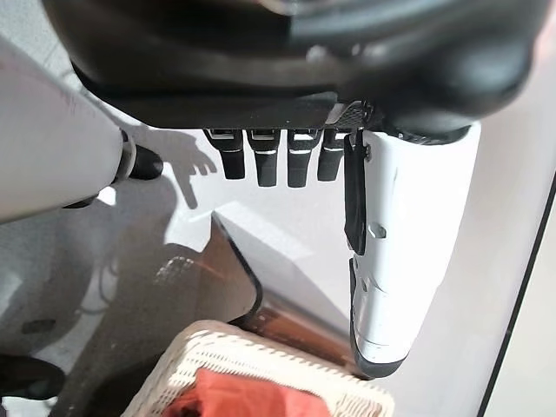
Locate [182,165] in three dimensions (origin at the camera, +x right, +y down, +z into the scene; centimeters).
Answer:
(-22.3, -8.6, 61.7)

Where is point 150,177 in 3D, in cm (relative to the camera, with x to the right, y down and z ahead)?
(-27.7, -5.6, 58.4)

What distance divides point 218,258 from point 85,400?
36.0 cm

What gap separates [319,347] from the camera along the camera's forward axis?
0.379 m

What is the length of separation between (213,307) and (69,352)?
279 millimetres

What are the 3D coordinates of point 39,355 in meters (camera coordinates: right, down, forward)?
(-0.447, 0.274, 0.513)

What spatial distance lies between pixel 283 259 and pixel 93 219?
1.460 feet

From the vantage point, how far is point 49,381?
497 millimetres

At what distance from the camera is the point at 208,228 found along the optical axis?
66.1 cm

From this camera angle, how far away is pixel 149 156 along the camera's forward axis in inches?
22.30

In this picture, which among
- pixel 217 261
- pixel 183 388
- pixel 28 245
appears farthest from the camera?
pixel 217 261

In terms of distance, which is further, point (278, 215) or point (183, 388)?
point (278, 215)

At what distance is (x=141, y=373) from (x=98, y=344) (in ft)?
0.348

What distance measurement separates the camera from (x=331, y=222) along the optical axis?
85.3cm

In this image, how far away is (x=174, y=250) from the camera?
0.625m

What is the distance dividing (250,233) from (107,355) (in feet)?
1.261

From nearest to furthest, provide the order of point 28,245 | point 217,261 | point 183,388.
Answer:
1. point 183,388
2. point 28,245
3. point 217,261

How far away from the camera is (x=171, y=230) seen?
2.028 ft

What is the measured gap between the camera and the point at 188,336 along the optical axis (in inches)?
9.95

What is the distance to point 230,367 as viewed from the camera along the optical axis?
268 millimetres

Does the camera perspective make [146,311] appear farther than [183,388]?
Yes

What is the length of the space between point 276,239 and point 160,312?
1.047 feet

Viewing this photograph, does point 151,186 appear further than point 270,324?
Yes
